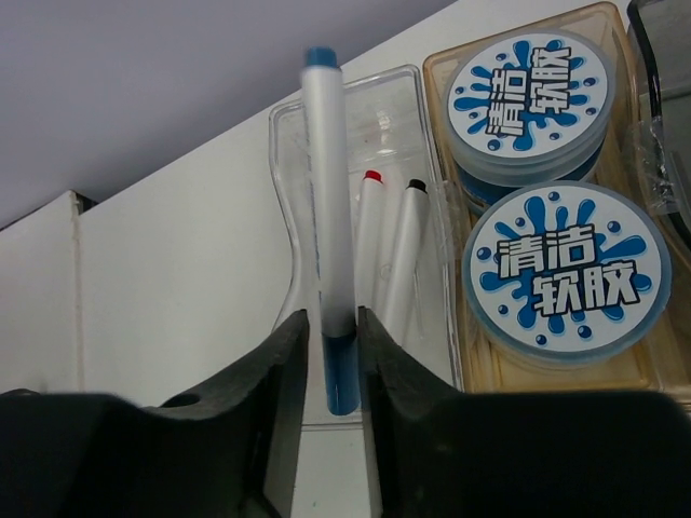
Query: Tell me by how much the surface at (x=445, y=344) is farther from the camera than the surface at (x=561, y=165).
Result: My estimate is 2.2 inches.
Query: Now determine: the surface at (x=626, y=101) or the surface at (x=357, y=287), which is farther from the camera?
Result: The surface at (x=357, y=287) is more distant.
Query: How far is the surface at (x=479, y=104) from me, looking through this camera?
Result: About 6.7 inches.
Query: Depth of the surface at (x=462, y=95) from the viewer?
Result: Maybe 6.9 inches.
Query: Find the depth of the surface at (x=208, y=356).
Result: I'd say 10.6 inches.
Query: I'd like to know the distance between the surface at (x=479, y=104) and the surface at (x=462, y=95).
Result: They're about 0.3 inches apart.
Query: need distance the surface at (x=208, y=356) to the surface at (x=357, y=287)
Result: Best guess: 4.2 inches.
